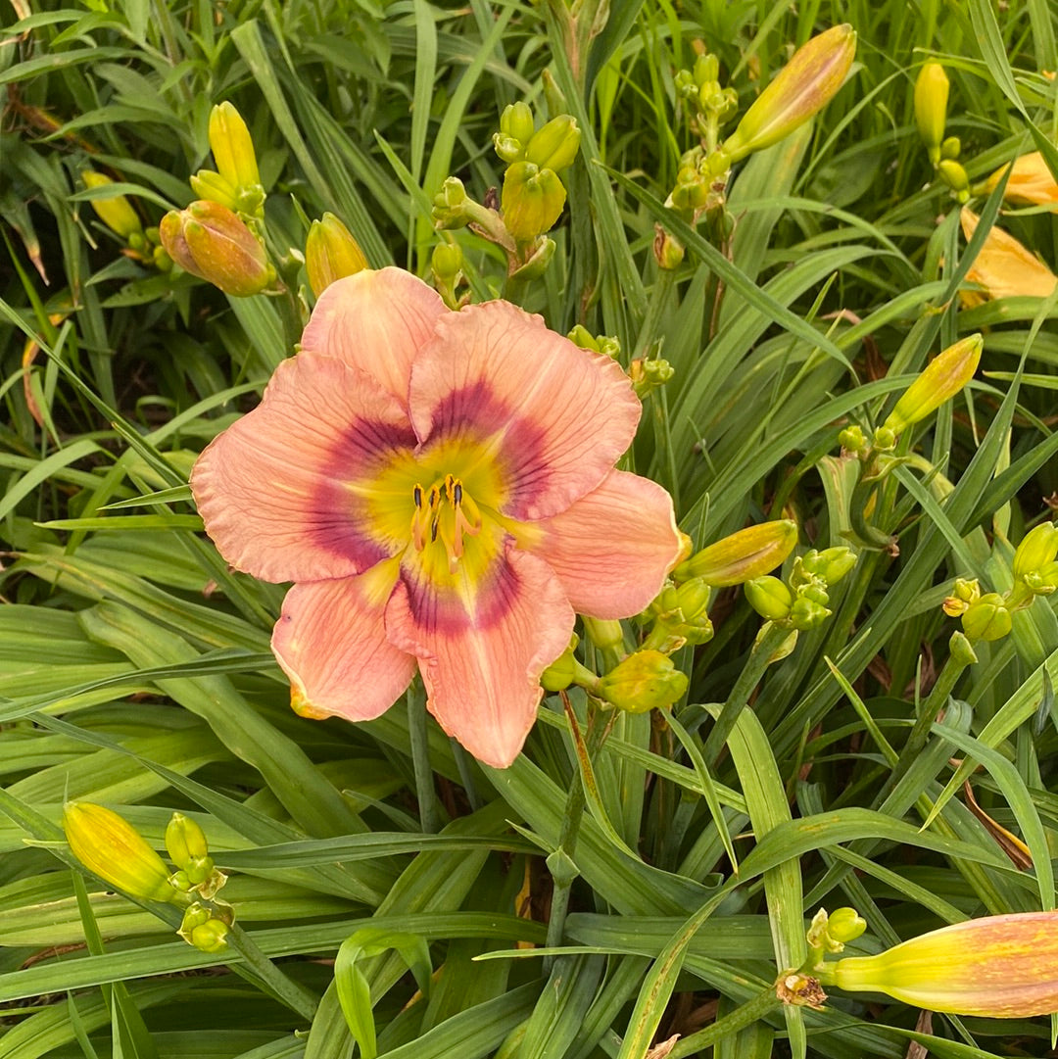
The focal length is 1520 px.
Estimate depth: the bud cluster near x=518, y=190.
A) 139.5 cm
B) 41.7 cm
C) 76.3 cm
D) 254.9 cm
B
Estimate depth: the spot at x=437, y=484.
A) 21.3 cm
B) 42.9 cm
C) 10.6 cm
B
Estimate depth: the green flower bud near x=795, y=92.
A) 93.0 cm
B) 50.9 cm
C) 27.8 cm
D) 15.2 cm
B
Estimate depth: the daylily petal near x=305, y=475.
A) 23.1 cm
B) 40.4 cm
B
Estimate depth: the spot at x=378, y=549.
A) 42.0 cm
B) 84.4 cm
A
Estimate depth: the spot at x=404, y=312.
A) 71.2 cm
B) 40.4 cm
B
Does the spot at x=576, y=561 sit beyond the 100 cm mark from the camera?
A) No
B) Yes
A
